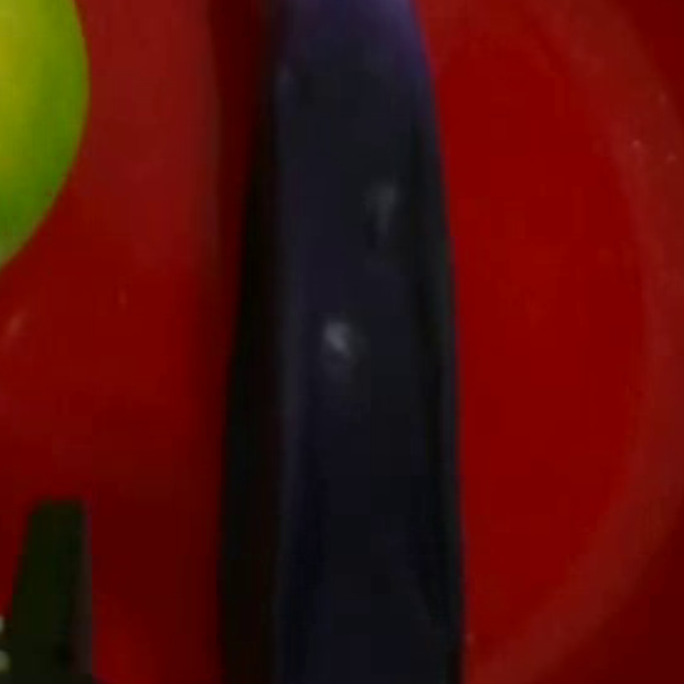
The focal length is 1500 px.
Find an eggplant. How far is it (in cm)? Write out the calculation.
Pixel: (339, 481)
Endpoints: (242, 269), (448, 269)
Apparent size = 448 − 242 = 206 px
Physical size ≈ 3.5 cm
Distance = focal length × physical size ÷ apparent size = 1500 × 3.5 ÷ 206 = 25.5 cm
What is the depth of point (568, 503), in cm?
27.6
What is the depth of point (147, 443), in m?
0.271
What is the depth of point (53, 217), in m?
0.277
